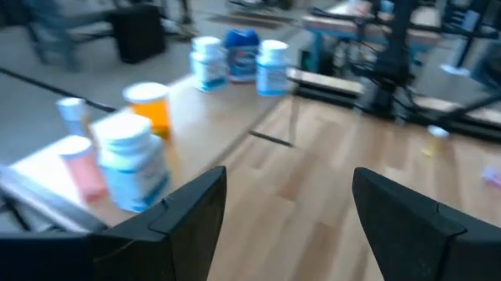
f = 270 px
> If the camera pans left, will the white cap near (72,105) drift toward the middle of the frame? Format: JSON
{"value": "yes"}
> If the blue bottle near (241,43) and the white cap near (72,105) were accidentally swapped, on which side of the white cap near (72,105) would the blue bottle near (241,43) then be, right or left? Format: JSON
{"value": "left"}
